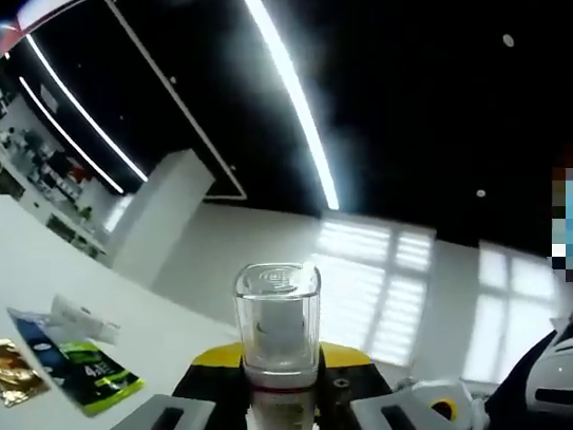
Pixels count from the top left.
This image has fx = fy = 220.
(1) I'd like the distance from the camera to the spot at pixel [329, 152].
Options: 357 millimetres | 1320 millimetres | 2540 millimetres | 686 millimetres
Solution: 2540 millimetres
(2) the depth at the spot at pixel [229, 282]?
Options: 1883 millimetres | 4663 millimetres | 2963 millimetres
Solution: 2963 millimetres
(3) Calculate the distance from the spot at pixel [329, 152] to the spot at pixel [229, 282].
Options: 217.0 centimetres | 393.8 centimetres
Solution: 217.0 centimetres
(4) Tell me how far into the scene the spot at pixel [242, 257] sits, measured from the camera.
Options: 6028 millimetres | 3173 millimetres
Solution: 3173 millimetres
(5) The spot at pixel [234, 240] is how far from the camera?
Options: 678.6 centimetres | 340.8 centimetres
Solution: 340.8 centimetres
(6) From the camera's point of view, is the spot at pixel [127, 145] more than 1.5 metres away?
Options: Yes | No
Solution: Yes
